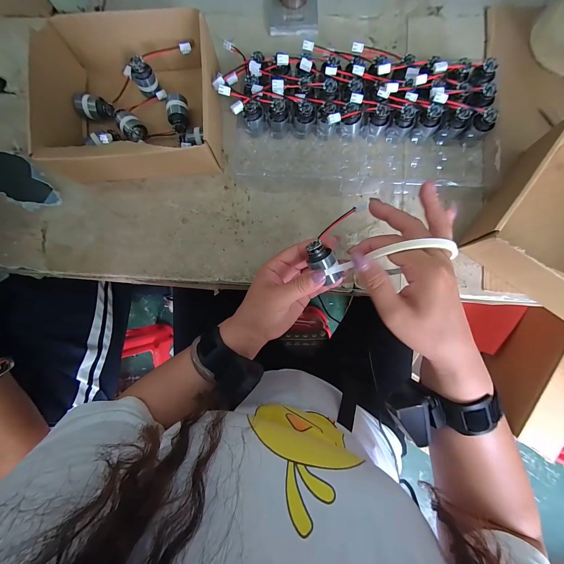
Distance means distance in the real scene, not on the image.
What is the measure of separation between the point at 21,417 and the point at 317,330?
47.0cm

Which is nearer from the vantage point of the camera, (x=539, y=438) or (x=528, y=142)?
(x=528, y=142)

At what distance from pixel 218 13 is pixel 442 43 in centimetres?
33.5

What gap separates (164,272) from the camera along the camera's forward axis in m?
0.354

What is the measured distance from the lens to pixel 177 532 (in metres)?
0.156

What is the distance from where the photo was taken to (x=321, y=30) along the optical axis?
1.269 ft

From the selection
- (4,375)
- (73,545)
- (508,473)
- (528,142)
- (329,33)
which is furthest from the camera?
(329,33)

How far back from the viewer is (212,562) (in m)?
0.150

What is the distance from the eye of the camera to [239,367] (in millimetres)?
263

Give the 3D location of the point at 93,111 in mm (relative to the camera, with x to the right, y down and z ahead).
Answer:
(-261, -236, 363)

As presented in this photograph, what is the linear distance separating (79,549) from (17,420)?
305 mm

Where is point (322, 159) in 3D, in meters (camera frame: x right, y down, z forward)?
(0.056, -0.168, 0.359)

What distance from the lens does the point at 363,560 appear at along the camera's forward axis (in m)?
0.168

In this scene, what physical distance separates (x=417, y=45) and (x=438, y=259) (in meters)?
0.363

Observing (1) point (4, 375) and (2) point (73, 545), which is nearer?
(2) point (73, 545)

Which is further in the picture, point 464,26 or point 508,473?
point 464,26

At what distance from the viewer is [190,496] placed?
0.175 m

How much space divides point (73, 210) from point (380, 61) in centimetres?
45.9

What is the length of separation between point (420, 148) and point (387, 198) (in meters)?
0.084

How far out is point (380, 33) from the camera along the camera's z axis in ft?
1.254

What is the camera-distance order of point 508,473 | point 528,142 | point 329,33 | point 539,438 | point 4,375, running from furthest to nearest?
1. point 539,438
2. point 329,33
3. point 528,142
4. point 4,375
5. point 508,473

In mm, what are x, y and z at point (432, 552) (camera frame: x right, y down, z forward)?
(105, 189, 183)

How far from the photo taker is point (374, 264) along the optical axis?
0.730 feet
